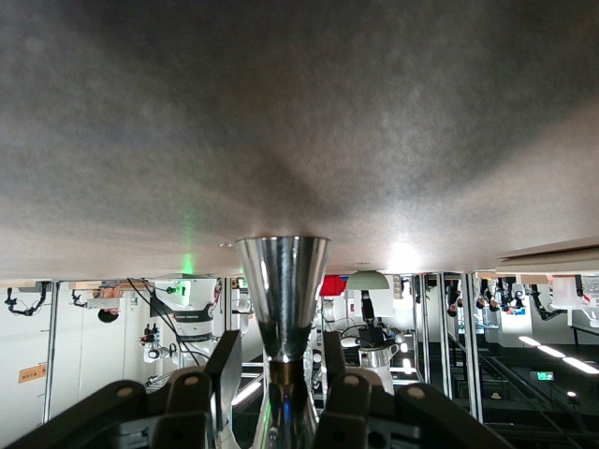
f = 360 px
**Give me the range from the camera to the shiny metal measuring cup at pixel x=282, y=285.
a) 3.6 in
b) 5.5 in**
b

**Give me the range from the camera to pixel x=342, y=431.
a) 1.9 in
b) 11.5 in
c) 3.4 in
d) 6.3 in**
c

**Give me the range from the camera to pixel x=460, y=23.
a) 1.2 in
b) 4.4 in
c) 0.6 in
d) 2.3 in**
a

